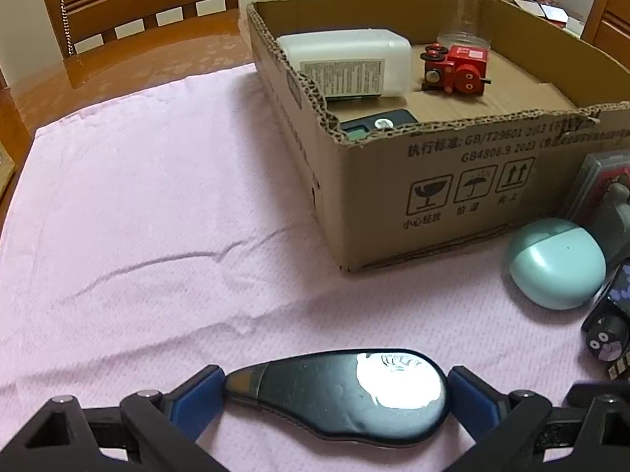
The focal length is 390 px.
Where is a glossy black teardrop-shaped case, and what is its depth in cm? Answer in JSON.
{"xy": [342, 399], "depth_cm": 13.2}
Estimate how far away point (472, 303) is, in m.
0.18
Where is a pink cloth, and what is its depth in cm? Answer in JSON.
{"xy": [157, 220], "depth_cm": 20.5}
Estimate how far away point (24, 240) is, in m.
0.20
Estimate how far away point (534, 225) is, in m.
0.18
